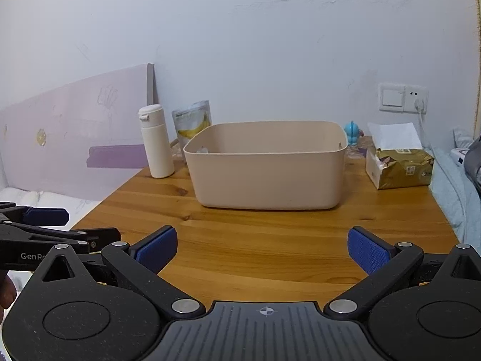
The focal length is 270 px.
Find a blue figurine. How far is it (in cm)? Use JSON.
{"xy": [354, 130], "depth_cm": 72.8}
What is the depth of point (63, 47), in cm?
87.7
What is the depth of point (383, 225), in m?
0.403
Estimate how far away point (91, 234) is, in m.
0.168
